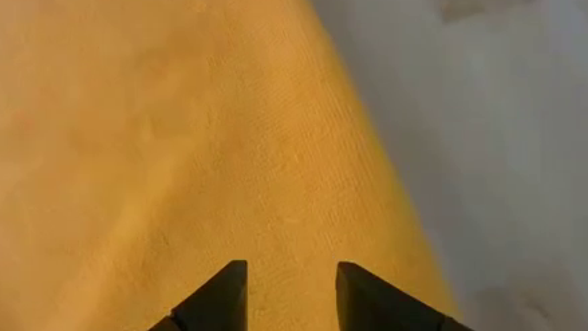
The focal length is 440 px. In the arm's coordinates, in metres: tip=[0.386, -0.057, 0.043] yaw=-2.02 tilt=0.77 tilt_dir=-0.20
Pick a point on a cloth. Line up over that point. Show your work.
Cloth: pixel (288, 270)
Where the gripper would land: (309, 301)
Error right in the picture ≈ -0.006 m
Error up in the picture ≈ 0.010 m
Picture right, in the arm's axes = (cos(yaw), sin(yaw)) = (cos(-2.02), sin(-2.02)) = (-0.434, -0.901)
Picture up, in the arm's axes = (-sin(yaw), cos(yaw)) = (0.901, -0.434)
Move = error right · picture right + error up · picture up = -0.006 · (-0.434, -0.901) + 0.010 · (0.901, -0.434) = (0.012, 0.001) m
New position = tip + move = (0.386, -0.057) + (0.012, 0.001) = (0.398, -0.056) m
Length of the move = √(0.012² + 0.001²) = 0.012 m
Already lined up (within 0.02 m)? 0.012 < 0.02, so yes
